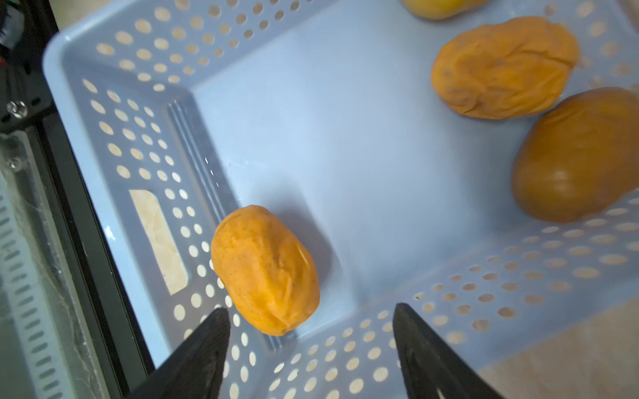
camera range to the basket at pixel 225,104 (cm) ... 20.7
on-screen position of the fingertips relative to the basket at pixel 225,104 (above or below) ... below
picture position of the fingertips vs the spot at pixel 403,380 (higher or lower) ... higher
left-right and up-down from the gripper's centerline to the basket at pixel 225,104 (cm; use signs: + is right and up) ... [-8.2, 6.3]
